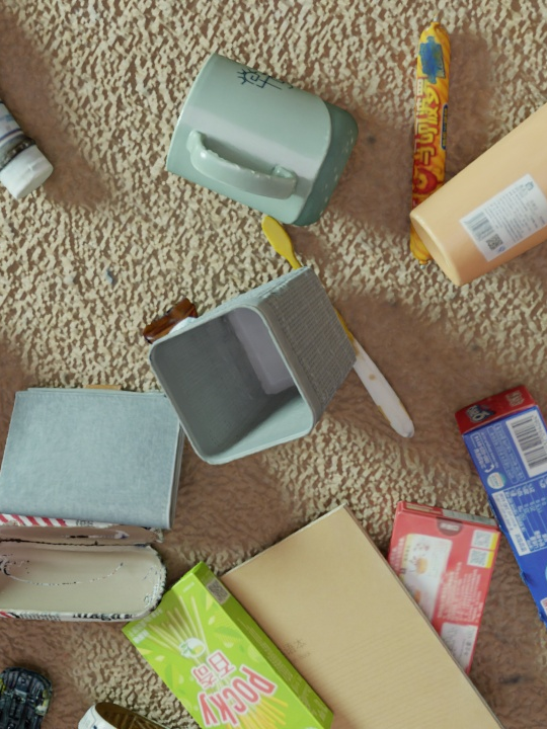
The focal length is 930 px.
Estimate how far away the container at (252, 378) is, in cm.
61.7
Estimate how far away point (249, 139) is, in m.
0.55
